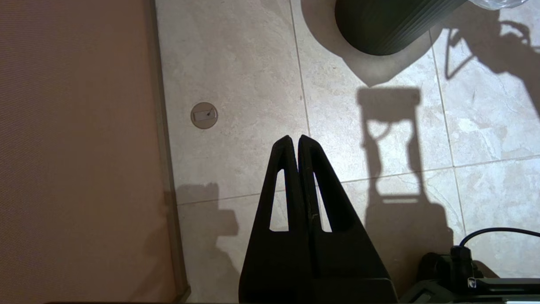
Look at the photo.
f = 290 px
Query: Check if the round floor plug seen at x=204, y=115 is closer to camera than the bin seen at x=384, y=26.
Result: Nope
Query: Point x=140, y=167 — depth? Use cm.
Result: 47.2 centimeters
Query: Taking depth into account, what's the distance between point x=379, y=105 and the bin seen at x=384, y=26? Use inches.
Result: 6.7 inches
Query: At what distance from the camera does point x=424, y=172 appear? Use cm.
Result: 63.2 centimeters
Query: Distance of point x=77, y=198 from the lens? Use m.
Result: 0.314 meters
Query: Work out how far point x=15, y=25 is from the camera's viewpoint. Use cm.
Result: 26.0 centimeters
